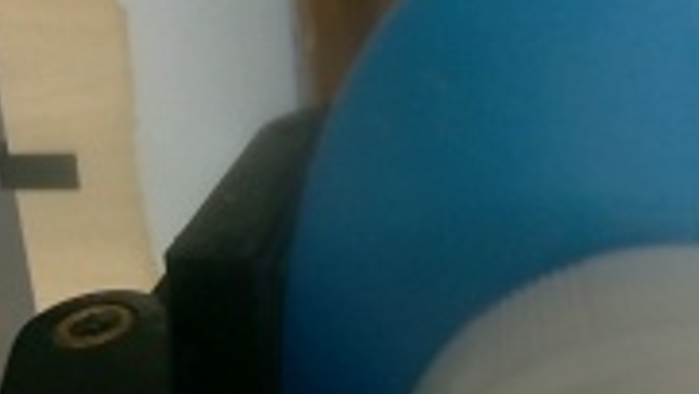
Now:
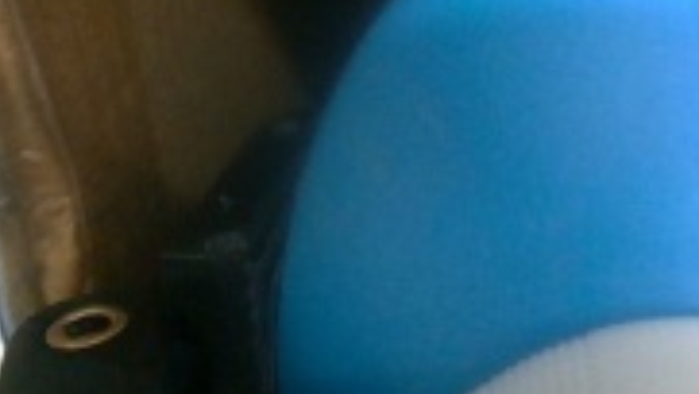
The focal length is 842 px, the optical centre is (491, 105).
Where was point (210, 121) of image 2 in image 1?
[332, 38]
